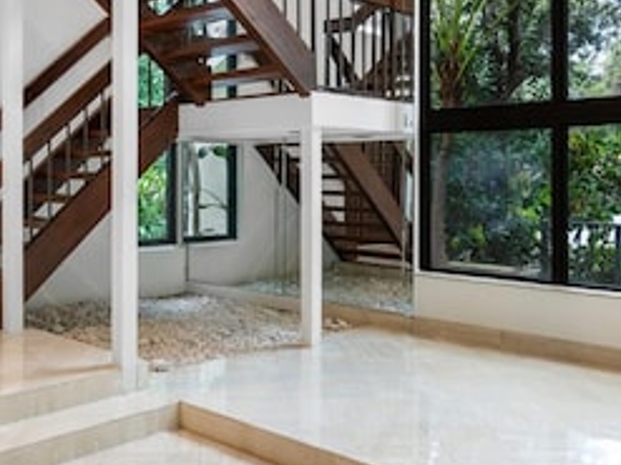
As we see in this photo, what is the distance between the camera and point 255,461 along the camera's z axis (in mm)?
3900

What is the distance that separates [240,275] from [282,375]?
366 centimetres

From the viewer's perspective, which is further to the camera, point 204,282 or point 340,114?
point 204,282

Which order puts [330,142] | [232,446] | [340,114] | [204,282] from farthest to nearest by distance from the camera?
1. [204,282]
2. [330,142]
3. [340,114]
4. [232,446]

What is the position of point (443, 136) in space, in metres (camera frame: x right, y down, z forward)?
(1.02, -0.77, 6.32)

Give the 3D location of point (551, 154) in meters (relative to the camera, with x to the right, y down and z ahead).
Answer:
(1.68, -0.58, 5.84)

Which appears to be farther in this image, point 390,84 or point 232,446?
point 390,84

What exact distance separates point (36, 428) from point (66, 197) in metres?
2.25

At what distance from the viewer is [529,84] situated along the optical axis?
19.4ft

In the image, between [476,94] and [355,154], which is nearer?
[476,94]

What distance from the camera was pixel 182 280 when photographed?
7.88 metres

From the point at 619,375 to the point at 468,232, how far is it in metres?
1.47

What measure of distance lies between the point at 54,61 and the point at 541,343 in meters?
4.41

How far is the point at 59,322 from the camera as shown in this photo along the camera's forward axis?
5.80m

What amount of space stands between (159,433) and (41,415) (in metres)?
0.64

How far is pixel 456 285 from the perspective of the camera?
246 inches

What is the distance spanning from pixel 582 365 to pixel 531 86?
77.6 inches

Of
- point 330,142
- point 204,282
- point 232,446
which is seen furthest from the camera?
point 204,282

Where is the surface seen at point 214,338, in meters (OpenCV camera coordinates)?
(-0.73, 0.77, 5.85)

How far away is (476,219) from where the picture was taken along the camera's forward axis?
623 centimetres

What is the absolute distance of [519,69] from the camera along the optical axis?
5959 mm

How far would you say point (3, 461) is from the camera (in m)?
3.45

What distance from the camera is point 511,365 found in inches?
216
